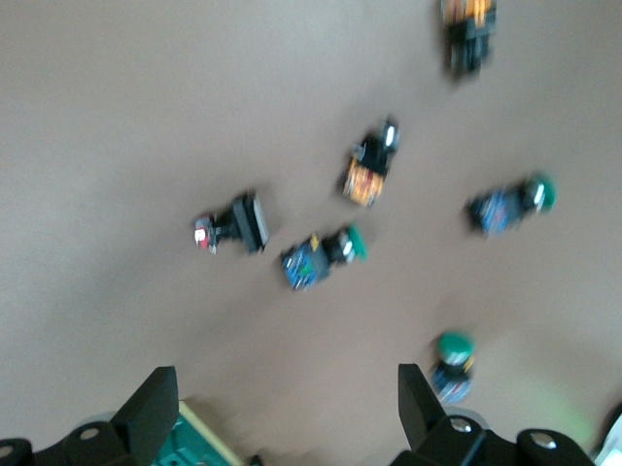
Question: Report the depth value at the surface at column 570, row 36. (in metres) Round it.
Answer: 0.36 m

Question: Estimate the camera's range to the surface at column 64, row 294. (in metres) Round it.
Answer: 0.35 m

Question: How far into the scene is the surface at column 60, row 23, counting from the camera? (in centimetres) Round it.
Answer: 28 cm

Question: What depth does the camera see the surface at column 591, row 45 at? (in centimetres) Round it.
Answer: 36 cm

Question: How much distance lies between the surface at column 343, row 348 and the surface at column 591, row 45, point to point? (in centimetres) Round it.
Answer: 40 cm

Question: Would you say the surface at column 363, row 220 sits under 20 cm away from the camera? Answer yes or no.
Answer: no

